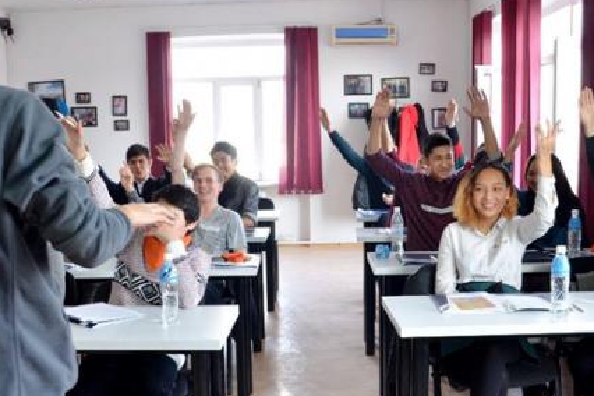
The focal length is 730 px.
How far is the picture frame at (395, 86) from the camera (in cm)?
889.1
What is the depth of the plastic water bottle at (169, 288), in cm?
250.4
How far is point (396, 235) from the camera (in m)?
4.418
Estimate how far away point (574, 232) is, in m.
3.961
